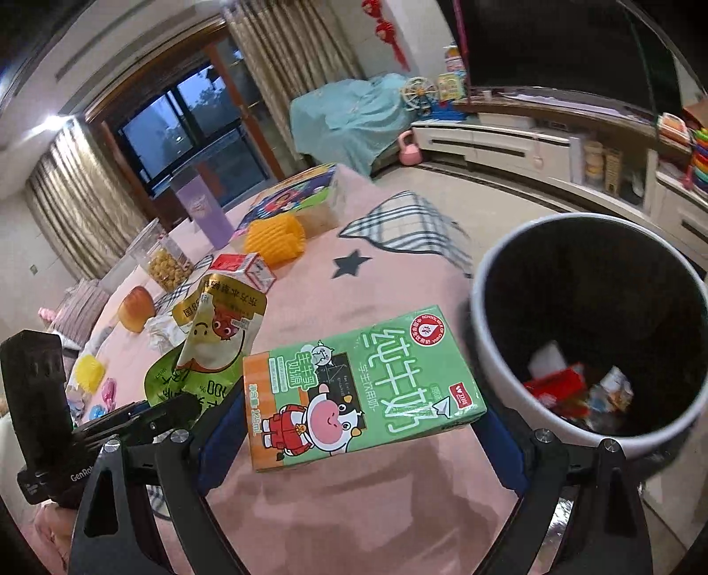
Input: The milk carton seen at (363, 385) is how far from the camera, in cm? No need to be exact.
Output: It's about 9 cm away.
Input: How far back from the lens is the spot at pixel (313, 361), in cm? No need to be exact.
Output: 10 cm from the camera.
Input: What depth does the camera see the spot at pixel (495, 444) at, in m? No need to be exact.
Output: That's 0.08 m.
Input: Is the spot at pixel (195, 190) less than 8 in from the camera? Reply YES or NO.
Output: NO
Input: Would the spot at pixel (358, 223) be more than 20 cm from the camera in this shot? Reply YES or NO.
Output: YES
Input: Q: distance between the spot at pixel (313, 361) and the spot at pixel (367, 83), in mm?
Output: Straight line: 2400 mm.
